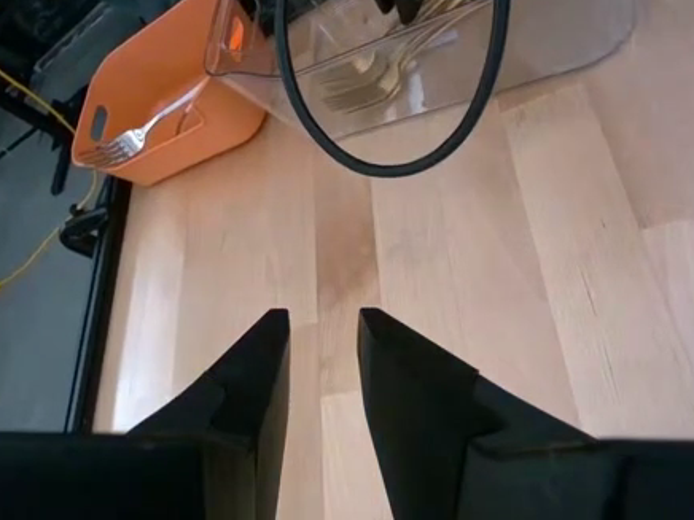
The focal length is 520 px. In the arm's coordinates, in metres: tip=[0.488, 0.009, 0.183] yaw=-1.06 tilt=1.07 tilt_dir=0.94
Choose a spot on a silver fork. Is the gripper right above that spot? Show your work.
Silver fork: at (121, 148)
Spot straight below the gripper: (548, 456)
Gap right in the image ≈ -0.297 m
Gap up in the image ≈ 0.310 m
Image right, in the arm's axes = (cos(yaw), sin(yaw)) = (cos(-1.06), sin(-1.06)) = (0.489, -0.872)
Image up, in the arm's axes = (-sin(yaw), cos(yaw)) = (0.872, 0.489)
Move = gap right × image right + gap up × image up = -0.297 × (0.489, -0.872) + 0.310 × (0.872, 0.489) = (0.125, 0.411) m
Target = tip + move = (0.488, 0.009) + (0.125, 0.411) = (0.613, 0.420) m
Distance to move = √(0.125² + 0.411²) = 0.430 m
Lined up (within 0.02 m)? 0.430 ≥ 0.02, so no
